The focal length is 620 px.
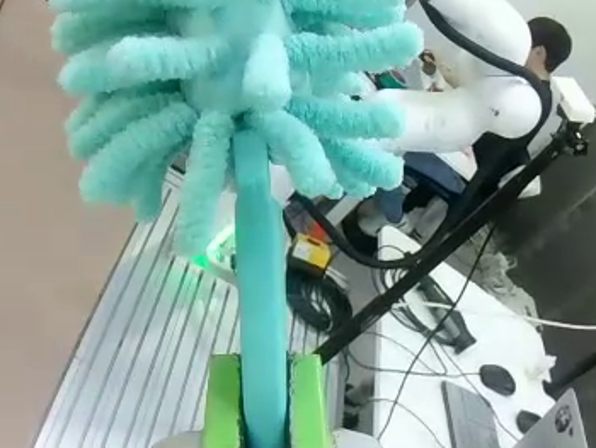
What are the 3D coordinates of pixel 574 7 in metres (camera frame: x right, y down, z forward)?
(1.740, -1.356, 3.449)

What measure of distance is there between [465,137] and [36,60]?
76.9cm

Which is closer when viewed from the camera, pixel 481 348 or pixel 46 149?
pixel 46 149

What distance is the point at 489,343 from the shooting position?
139.1cm

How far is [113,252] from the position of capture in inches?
33.11

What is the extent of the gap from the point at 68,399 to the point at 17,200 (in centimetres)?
28.1

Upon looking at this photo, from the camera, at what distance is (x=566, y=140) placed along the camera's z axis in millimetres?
552

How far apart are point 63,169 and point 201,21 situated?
32.88 inches

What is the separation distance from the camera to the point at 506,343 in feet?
4.737

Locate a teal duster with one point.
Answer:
(239,24)

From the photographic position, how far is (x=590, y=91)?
377.3 cm

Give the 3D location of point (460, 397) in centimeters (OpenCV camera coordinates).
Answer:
(32.4, 34.2, 116.2)

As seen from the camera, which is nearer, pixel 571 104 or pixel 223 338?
pixel 571 104

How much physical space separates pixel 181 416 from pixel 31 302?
28.5cm

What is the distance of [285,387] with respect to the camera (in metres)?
0.127

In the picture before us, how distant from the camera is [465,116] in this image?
104.2 centimetres

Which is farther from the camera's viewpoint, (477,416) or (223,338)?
(477,416)

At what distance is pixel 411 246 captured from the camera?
1443mm
